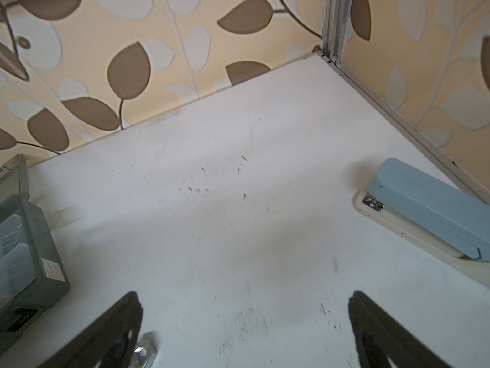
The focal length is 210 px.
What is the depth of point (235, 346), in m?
0.22
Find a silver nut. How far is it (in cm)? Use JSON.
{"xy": [144, 352], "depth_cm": 22.8}
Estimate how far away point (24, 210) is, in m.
0.33
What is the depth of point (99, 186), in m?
0.39
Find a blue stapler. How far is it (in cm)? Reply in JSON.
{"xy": [460, 229], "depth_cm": 18.3}
